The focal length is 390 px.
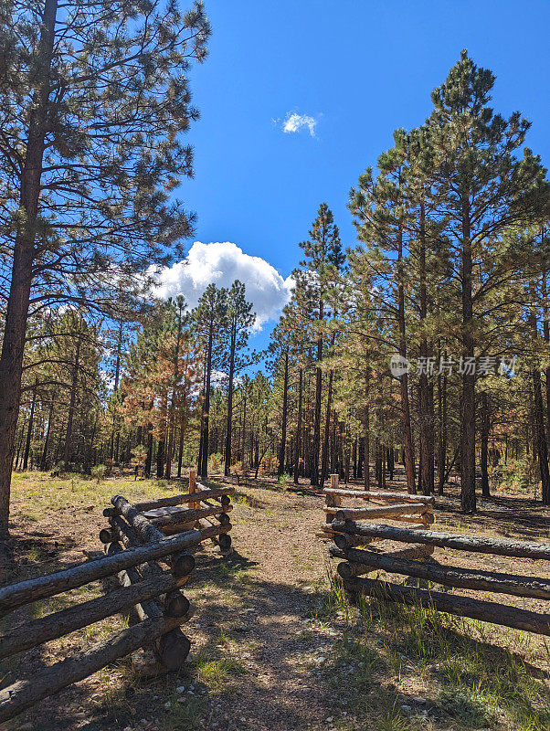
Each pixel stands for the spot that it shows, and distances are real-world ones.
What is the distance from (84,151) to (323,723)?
34.2 feet

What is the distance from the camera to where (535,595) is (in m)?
4.21

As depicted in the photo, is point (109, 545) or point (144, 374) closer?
point (109, 545)

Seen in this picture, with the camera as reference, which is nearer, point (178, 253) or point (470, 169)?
point (178, 253)

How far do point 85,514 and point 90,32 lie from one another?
12.5m

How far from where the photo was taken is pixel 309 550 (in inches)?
376

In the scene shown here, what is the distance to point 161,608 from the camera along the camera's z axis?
4672 millimetres

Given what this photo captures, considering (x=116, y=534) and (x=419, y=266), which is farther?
(x=419, y=266)

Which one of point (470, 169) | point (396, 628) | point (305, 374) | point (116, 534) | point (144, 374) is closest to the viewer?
point (396, 628)

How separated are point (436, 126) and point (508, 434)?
20662 millimetres

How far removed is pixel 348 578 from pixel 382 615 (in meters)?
0.83

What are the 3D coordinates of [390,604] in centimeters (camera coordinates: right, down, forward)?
(163, 338, 557)

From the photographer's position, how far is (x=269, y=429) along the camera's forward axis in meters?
52.4

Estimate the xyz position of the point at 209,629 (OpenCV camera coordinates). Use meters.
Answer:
(-0.85, 3.44, 5.14)

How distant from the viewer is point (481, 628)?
4930 mm

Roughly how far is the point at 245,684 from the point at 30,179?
10084 mm

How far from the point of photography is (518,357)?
1617 cm

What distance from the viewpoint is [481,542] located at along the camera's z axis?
189 inches

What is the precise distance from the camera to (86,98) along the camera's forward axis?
868 centimetres

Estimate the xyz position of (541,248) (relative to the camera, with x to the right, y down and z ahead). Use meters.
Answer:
(9.37, -4.13, 13.86)

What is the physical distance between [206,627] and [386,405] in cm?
1558

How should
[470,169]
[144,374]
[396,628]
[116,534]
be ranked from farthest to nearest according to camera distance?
[144,374] → [470,169] → [116,534] → [396,628]

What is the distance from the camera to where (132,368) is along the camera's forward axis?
32.9 meters
